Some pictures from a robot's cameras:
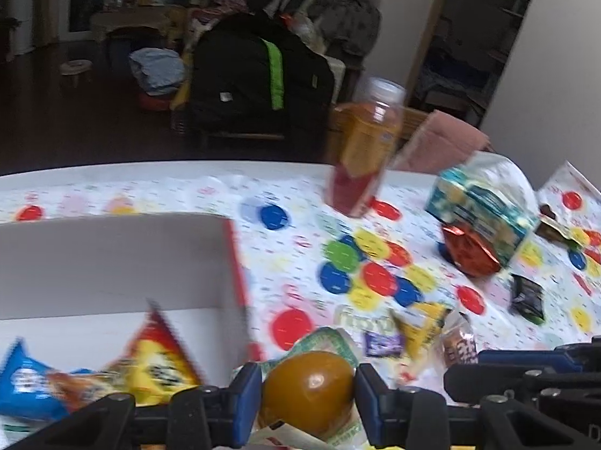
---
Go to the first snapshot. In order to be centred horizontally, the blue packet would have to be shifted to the right.
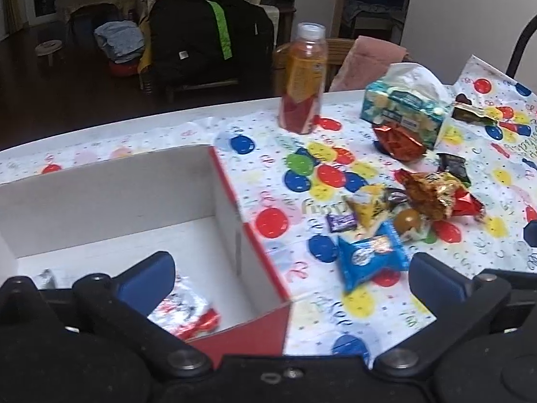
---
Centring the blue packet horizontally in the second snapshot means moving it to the left.
